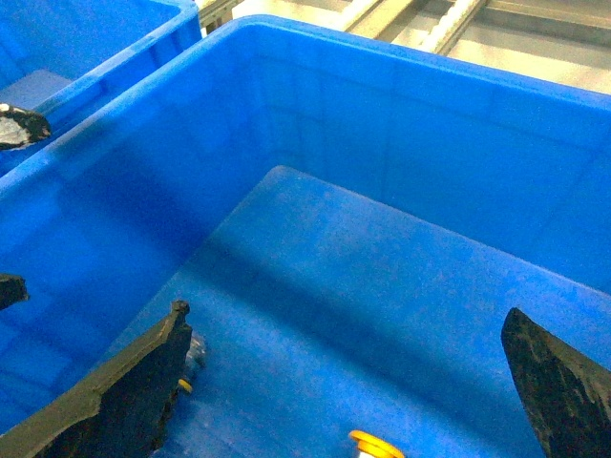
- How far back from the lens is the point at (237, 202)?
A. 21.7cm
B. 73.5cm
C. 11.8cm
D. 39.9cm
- D
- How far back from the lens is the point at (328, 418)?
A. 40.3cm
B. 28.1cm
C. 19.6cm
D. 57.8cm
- B
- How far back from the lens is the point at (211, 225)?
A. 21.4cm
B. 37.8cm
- B
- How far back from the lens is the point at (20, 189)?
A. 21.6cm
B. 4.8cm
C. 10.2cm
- A
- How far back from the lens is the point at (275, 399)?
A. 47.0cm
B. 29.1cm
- B
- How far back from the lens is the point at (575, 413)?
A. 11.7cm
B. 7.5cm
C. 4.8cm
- B
